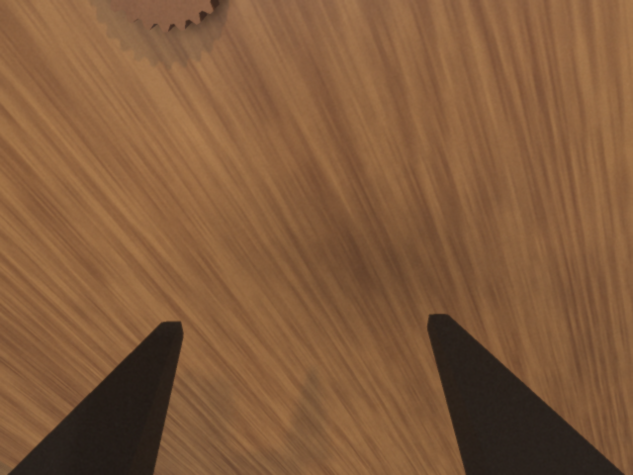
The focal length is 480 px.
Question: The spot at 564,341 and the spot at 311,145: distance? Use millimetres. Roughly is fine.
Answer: ~196mm

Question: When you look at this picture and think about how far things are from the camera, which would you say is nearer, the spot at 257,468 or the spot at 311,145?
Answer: the spot at 311,145

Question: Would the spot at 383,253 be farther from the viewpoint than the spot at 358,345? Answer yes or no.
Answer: no

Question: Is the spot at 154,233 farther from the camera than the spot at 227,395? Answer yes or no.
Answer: no

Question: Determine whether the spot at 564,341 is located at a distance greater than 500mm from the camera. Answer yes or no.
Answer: no

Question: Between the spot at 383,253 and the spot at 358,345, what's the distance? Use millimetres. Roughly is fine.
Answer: ~69mm

